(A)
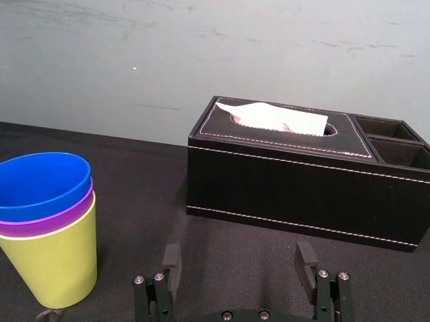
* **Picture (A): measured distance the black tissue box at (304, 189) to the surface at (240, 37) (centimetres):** 43
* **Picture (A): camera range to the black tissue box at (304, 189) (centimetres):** 27
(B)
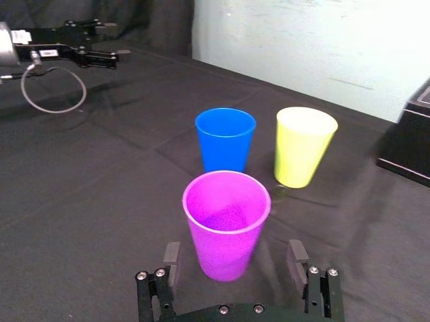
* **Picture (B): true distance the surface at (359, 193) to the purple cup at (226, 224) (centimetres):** 18
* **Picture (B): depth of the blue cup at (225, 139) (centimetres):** 26
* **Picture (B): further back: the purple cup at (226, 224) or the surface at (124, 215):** surface at (124, 215)
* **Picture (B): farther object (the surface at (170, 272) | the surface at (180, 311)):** surface at (180, 311)
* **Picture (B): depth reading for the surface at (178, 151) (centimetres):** 38
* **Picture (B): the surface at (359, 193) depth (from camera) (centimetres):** 32
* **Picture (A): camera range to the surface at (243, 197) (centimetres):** 29
